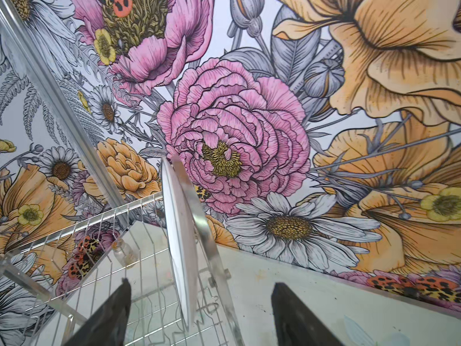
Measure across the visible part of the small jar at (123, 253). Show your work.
Real span ≈ 9.8 cm
Edges: (114, 241), (132, 265)
Span in pixels = √((132 − 114)² + (265 − 241)²) = 30 px
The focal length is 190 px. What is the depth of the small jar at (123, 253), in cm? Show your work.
Depth = focal length × real span / span in pixels = 190 × 9.8 / 30 = 62.1 cm
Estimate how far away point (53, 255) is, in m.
0.590
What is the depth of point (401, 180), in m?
0.309
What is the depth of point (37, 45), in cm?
48.6
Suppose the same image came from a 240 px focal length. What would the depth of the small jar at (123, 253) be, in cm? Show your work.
Depth = focal length × real span / span in pixels = 240 × 9.8 / 30 = 78.4 cm
